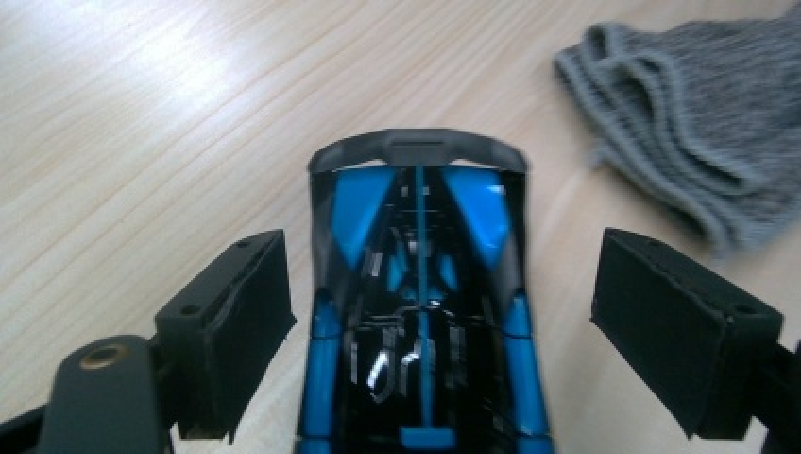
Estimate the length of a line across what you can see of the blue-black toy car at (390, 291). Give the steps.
Actual size ~ 5.8 cm
Edges: (316, 291), (526, 291)
Apparent size = 526 - 316 = 210 px
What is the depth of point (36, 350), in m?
0.13
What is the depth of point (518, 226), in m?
0.11
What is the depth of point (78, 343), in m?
0.13
